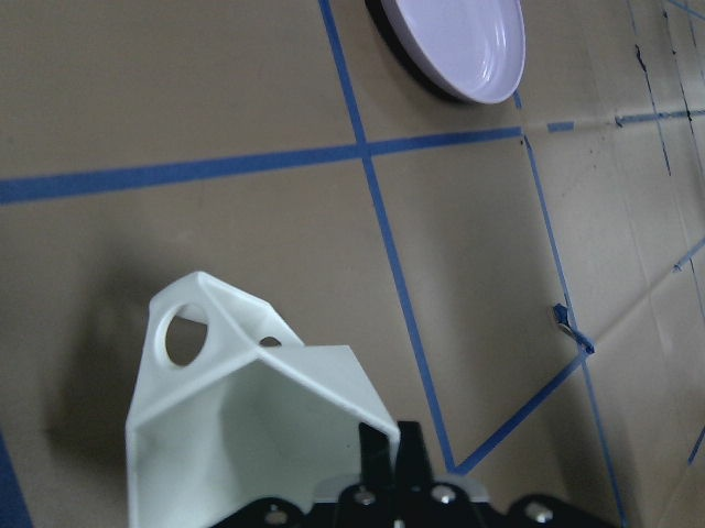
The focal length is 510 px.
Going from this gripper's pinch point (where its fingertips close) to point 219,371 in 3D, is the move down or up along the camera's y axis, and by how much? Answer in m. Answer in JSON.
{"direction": "up", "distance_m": 0.025}

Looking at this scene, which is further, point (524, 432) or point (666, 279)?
point (666, 279)

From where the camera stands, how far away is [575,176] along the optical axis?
58.3cm

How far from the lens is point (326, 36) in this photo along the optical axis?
337 mm

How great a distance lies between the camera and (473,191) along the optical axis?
431 millimetres

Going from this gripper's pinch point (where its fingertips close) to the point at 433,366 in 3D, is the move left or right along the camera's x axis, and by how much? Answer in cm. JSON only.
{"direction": "right", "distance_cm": 4.2}

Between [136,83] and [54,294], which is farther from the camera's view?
[136,83]

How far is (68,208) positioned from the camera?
21.5 centimetres

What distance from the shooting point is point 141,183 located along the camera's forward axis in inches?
9.36

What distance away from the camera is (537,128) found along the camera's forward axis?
0.53 m

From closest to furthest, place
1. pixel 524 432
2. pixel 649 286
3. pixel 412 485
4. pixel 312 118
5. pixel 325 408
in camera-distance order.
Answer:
pixel 412 485
pixel 325 408
pixel 312 118
pixel 524 432
pixel 649 286

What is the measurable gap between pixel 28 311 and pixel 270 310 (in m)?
0.10

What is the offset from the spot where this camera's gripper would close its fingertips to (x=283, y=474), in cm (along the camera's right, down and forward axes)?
(-3.9, 2.0, 2.9)

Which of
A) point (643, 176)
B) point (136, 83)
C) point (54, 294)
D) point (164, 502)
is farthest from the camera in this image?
point (643, 176)

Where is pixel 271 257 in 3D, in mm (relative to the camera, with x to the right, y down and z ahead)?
(-47, -3, 281)

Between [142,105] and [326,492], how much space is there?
202 mm

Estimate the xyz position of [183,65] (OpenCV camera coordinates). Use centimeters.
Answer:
(-8.9, -10.2, 26.1)

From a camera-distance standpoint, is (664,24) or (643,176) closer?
(643,176)

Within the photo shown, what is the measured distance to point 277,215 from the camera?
28.8 centimetres

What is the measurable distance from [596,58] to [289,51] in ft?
1.81

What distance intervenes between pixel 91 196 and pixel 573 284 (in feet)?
1.54

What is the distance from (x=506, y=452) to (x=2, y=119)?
393 mm

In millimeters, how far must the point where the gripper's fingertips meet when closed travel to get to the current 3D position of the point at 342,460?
32

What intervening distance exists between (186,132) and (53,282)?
3.81 inches

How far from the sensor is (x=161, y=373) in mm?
174

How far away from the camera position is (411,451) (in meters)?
0.14

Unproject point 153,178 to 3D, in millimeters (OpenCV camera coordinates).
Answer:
(-97, -40, 242)
